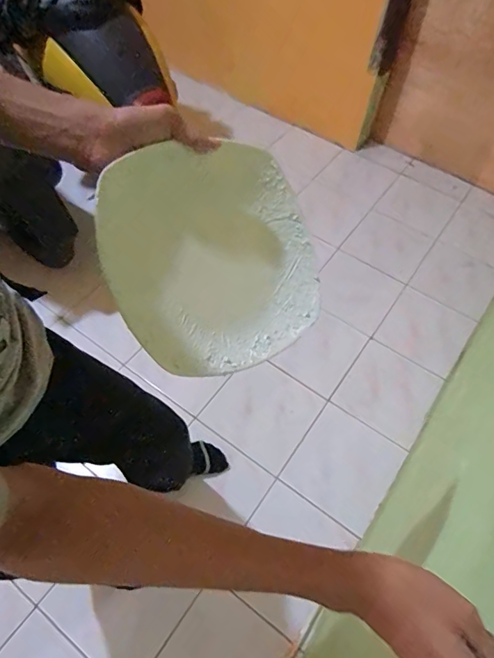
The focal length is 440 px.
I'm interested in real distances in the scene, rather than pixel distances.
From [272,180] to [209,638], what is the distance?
42.62 inches

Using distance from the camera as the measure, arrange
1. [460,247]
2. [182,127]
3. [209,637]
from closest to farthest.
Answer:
[182,127]
[209,637]
[460,247]

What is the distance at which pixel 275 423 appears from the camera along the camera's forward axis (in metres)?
1.396

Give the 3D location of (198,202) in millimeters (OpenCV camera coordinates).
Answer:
(-50, -132, 459)

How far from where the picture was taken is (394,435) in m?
1.365

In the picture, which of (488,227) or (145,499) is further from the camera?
(488,227)

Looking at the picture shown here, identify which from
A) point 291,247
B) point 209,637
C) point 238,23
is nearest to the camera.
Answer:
point 291,247

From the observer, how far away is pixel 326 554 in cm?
33.2

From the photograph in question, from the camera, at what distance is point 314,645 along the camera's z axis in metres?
1.016

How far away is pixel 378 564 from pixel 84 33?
157.5 centimetres

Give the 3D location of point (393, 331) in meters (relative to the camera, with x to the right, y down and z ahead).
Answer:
(0.527, 0.009, 1.590)

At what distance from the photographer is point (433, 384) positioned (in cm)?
148.6

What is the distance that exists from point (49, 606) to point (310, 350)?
1.018 m

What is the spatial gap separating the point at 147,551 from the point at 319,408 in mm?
1120

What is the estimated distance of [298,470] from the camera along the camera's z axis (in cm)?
127.7

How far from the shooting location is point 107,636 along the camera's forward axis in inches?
41.00

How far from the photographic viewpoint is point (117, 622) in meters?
1.064

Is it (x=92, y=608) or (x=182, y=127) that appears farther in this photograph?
(x=92, y=608)

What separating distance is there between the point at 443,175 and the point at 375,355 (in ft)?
3.425

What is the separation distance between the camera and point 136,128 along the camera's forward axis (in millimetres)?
409

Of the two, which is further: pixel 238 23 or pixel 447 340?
pixel 238 23

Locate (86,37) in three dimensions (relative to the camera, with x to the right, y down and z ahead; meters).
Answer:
(-0.484, -0.879, 1.334)

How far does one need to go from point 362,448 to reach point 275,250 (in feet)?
3.244
